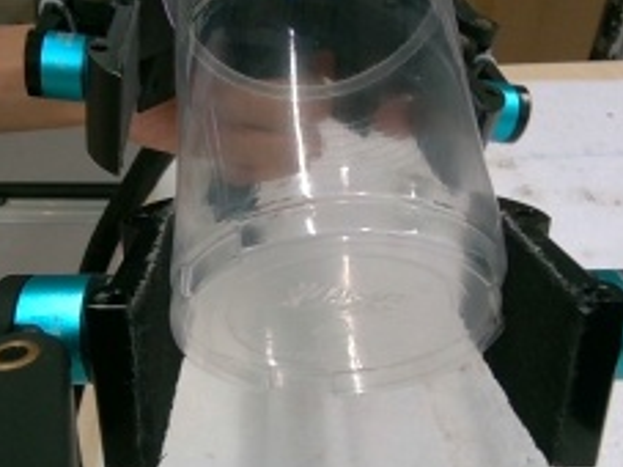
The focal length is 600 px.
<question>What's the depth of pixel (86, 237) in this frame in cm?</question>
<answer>134.6cm</answer>
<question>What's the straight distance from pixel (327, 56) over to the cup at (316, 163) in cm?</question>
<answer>1.8cm</answer>
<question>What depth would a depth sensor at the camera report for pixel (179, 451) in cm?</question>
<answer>23.8cm</answer>
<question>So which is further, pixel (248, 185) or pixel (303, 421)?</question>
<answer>pixel (303, 421)</answer>
